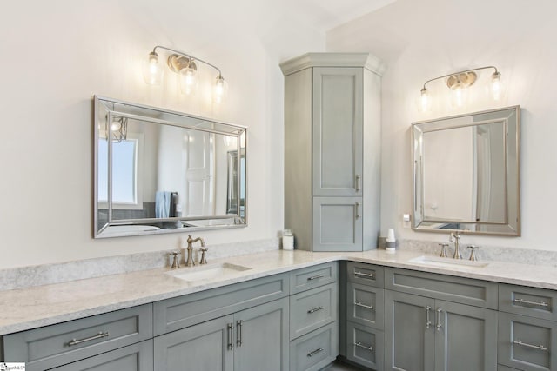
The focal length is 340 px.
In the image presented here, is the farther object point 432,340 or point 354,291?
point 354,291

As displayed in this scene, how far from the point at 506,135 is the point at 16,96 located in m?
3.00

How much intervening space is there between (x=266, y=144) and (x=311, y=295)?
1.30 m

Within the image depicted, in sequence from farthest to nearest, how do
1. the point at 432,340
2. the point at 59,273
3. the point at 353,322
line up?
the point at 353,322, the point at 432,340, the point at 59,273

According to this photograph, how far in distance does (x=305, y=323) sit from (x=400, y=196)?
4.47ft

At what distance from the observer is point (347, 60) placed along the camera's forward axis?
2.89 metres

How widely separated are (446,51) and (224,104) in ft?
6.03

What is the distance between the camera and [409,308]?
7.77 feet

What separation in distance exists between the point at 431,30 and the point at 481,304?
2159 millimetres

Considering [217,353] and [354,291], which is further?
[354,291]

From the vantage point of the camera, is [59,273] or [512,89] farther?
[512,89]

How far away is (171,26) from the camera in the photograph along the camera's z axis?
2.34m

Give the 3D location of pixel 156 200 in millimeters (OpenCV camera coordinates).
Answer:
(-786, 95, 2211)

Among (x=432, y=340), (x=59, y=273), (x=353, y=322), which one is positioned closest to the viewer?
(x=59, y=273)

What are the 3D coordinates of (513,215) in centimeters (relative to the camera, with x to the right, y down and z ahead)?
(165, 21, 240)

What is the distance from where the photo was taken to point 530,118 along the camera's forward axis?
237cm

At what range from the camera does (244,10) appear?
2.81 meters

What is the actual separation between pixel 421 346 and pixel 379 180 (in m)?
1.37

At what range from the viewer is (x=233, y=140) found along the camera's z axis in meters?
2.68

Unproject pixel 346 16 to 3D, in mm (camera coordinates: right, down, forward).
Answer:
(658, -1635, 3314)

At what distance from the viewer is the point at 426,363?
2277mm

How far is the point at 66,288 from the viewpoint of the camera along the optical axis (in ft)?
5.63

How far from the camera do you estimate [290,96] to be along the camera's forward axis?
3.09 meters
